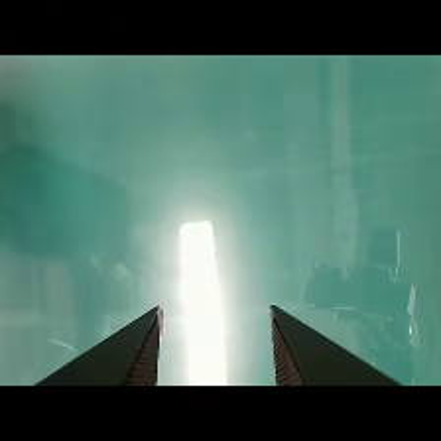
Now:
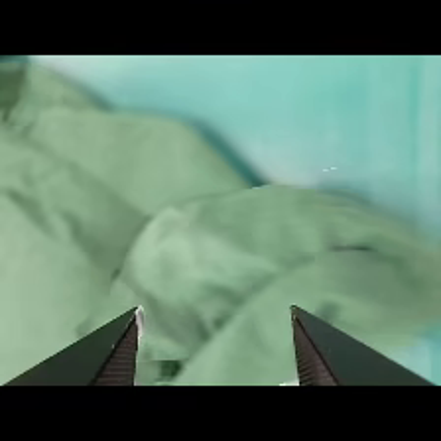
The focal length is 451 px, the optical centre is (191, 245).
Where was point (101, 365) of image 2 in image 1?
on the gripper
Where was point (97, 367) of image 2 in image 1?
on the gripper
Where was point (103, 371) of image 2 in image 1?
on the gripper
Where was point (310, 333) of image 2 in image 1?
on the gripper
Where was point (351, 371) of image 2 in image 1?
on the gripper
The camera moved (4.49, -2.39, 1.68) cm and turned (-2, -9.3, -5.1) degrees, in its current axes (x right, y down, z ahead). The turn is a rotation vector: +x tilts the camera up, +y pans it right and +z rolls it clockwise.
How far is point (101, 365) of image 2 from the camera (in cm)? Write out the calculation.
Match in image 1: it moves with the camera, so can't triangulate
Depth by eye: about 12.7 cm
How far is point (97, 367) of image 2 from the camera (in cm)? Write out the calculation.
Match in image 1: it moves with the camera, so can't triangulate
Depth by eye: about 12.4 cm
